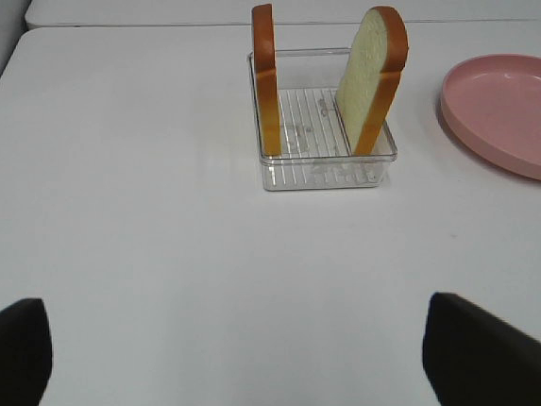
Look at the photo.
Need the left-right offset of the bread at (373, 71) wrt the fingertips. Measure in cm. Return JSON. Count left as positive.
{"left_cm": -13.8}
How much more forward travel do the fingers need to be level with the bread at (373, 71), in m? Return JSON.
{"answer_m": 0.369}
